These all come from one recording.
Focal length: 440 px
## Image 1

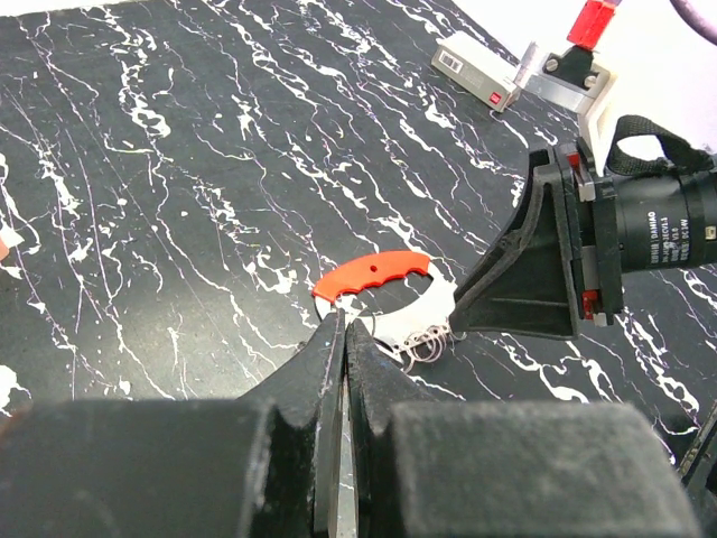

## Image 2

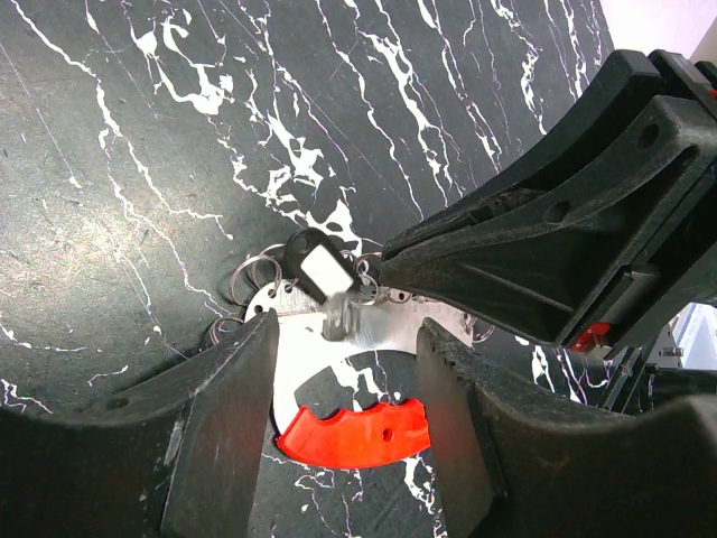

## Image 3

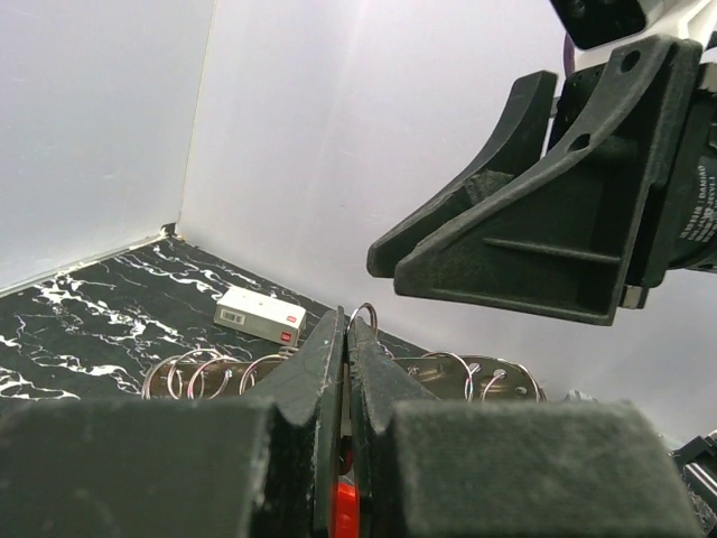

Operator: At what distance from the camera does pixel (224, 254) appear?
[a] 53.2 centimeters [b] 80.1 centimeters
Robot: b
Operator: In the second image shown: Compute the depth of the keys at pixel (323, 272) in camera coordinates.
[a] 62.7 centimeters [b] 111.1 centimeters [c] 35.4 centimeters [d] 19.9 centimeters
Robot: d
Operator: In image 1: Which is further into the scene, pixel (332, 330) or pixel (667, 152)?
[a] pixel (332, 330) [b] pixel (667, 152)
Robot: b
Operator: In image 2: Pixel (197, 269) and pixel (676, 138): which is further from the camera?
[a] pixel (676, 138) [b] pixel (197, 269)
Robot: b
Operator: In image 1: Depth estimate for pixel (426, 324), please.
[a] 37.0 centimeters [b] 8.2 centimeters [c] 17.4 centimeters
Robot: a
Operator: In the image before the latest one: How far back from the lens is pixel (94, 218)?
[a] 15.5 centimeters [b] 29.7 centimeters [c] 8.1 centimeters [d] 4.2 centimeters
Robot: a
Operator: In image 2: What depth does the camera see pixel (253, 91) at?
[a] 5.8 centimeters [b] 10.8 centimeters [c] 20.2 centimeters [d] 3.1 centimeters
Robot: c
